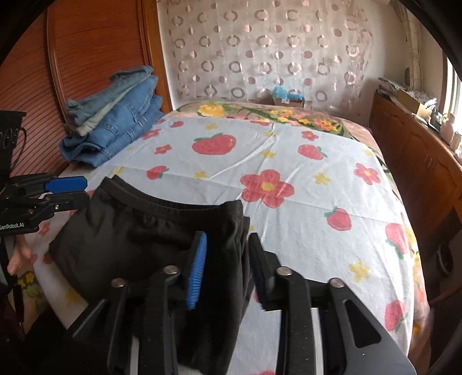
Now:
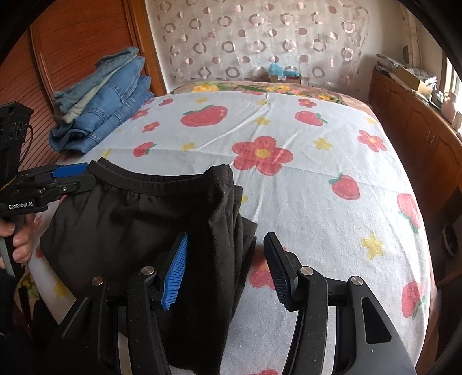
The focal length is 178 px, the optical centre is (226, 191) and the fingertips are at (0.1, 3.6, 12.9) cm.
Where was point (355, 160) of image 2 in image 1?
[349, 194]
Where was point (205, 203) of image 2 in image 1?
[219, 233]
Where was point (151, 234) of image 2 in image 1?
[167, 256]
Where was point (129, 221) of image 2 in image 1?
[147, 243]
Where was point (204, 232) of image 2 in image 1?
[217, 257]
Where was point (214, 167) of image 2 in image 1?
[228, 202]
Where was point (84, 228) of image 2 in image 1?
[97, 241]
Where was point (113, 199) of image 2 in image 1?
[128, 219]
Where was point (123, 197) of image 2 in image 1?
[139, 218]
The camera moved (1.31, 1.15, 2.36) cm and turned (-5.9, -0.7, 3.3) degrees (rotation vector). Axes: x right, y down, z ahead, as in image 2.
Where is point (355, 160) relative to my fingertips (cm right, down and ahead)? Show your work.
Same point in image 1: (349, 194)
Lens distortion: too large to triangulate
Depth by eye ≈ 17.1 cm
Right of the camera ≈ 15.6 cm
Down from the camera ≈ -3.7 cm
From the fingertips = (right, down, depth) - fingertips = (15.6, -3.7, 17.1) - (0.1, 3.6, 12.9) = (15.5, -7.3, 4.2) cm
Between the fingers? no
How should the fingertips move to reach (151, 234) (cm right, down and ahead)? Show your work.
Same point in image 1: (167, 256)
Lens distortion: too large to triangulate
Depth by eye ≈ 12.8 cm
Right of the camera ≈ -5.9 cm
Down from the camera ≈ 3.4 cm
From the fingertips = (right, down, depth) - fingertips = (-5.9, 3.4, 12.8) - (0.1, 3.6, 12.9) = (-6.0, -0.2, -0.1) cm
Between the fingers? no
